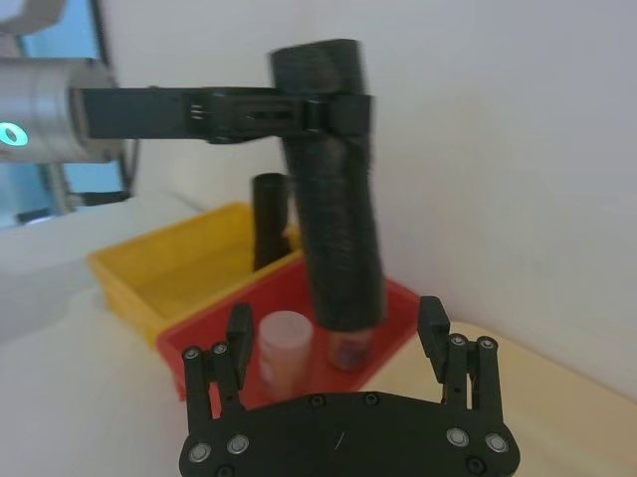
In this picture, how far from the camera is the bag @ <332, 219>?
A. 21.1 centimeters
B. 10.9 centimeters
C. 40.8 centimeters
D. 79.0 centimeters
A.
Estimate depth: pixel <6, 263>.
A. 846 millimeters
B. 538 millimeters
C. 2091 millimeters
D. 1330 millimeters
B.
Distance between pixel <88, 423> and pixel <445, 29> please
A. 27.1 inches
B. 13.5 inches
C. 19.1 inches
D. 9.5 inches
C.
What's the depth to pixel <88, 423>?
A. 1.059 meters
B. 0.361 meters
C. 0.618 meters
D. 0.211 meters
B.
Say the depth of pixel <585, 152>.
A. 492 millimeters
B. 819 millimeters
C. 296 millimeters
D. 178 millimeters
C.
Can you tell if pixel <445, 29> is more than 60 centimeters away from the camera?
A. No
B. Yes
A.
